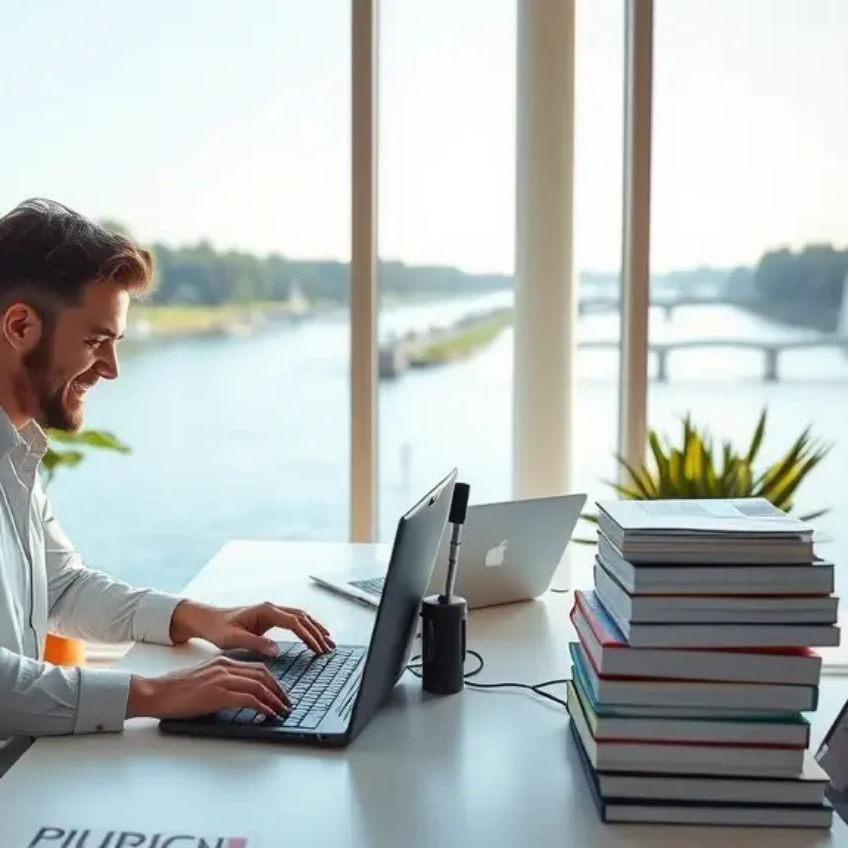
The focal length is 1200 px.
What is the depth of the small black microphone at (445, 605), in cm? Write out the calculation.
Edge pixels: (455, 482), (451, 694)
Actual size across the view ≈ 29.7 cm
Apparent size = sqrt((455 - 451)^2 + (694 - 482)^2) = 212 px
Distance = focal length * actual size / apparent size = 1200 * 29.7 / 212 = 168.1 cm
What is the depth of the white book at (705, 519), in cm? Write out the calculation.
Edge pixels: (598, 523), (805, 522)
Actual size across the view ≈ 22.6 cm
Apparent size = sqrt((805 - 598)^2 + (523 - 522)^2) = 207 px
Distance = focal length * actual size / apparent size = 1200 * 22.6 / 207 = 131.0 cm
